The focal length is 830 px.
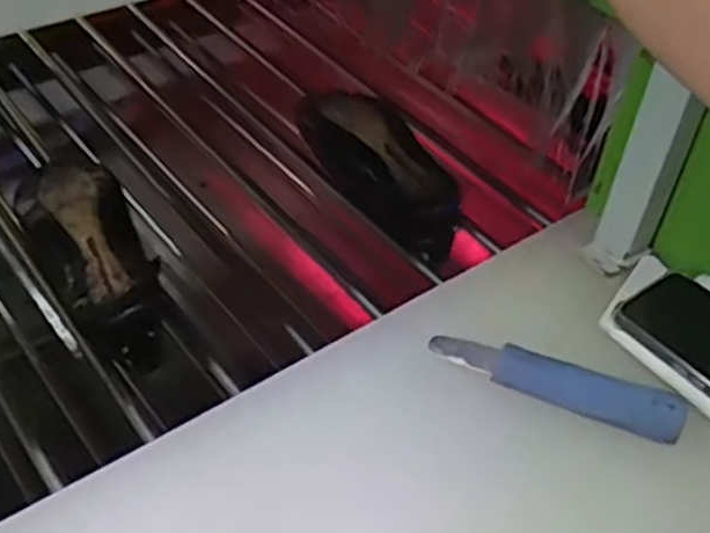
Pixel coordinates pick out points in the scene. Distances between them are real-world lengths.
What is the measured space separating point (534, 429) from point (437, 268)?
213 mm

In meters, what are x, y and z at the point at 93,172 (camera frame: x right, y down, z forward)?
(-0.210, -0.076, 0.671)

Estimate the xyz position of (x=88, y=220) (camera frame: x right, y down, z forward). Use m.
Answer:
(-0.199, -0.034, 0.624)

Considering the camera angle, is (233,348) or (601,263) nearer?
(601,263)

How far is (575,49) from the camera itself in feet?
2.060

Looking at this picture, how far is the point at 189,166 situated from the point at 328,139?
1.194 feet

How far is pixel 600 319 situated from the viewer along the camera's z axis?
565 mm

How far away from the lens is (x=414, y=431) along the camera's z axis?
501 mm

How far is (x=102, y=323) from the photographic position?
1.877 feet

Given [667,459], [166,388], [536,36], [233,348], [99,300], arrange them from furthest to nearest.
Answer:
[233,348], [166,388], [536,36], [99,300], [667,459]

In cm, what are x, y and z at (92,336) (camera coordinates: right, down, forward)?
(-18.4, 4.9, 58.4)

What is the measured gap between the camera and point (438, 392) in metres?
0.514

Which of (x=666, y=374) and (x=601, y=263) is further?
(x=601, y=263)

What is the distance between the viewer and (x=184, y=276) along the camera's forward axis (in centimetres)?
96.2

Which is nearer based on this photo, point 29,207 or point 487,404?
point 487,404

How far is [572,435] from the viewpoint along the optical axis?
19.72 inches

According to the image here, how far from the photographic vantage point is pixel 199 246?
0.990m

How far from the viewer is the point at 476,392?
0.515 meters

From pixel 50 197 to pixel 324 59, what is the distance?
36.7 cm

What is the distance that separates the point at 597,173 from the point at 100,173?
1.287 ft

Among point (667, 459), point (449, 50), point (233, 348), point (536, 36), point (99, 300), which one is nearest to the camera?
point (667, 459)

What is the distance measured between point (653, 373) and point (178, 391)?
0.480 metres

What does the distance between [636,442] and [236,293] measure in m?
0.573
